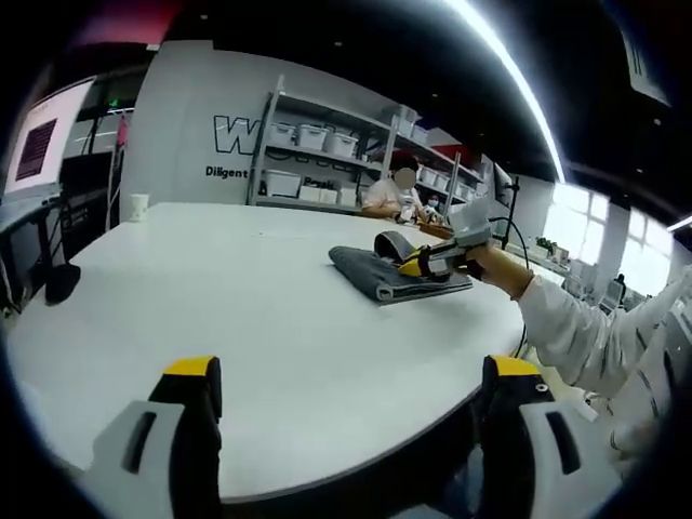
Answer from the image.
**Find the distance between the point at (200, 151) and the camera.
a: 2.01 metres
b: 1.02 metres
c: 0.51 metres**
a

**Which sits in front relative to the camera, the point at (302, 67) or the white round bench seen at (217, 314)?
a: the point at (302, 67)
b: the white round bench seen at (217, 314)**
b

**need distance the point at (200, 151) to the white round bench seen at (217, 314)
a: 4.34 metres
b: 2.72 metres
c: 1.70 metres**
b

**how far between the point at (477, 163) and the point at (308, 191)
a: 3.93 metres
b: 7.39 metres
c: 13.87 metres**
a

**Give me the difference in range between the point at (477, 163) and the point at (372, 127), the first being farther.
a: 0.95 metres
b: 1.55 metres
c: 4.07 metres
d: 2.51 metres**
b

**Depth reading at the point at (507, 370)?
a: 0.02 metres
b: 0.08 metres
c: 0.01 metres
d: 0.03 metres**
b

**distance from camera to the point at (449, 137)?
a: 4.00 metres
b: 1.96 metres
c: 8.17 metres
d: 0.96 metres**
a

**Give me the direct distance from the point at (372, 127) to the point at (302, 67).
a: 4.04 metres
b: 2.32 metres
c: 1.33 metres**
c

